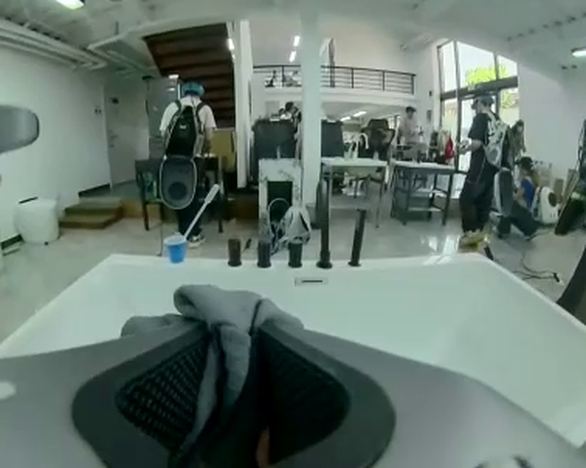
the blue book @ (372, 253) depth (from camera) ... Not in frame.
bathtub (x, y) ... (392, 313)
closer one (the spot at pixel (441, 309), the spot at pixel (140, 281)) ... The spot at pixel (140, 281).
